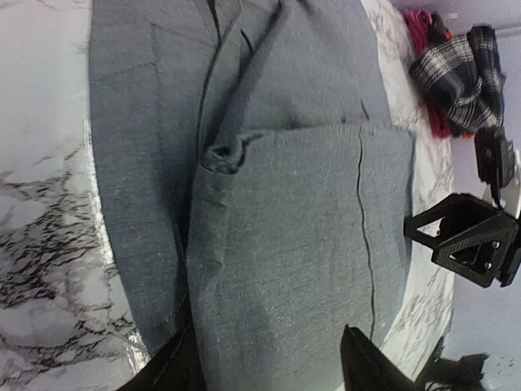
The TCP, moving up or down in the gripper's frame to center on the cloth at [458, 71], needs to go 134 millimeters up.
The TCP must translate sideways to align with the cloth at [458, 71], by 280 millimeters right.
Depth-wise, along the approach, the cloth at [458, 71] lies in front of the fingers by 292 millimeters.
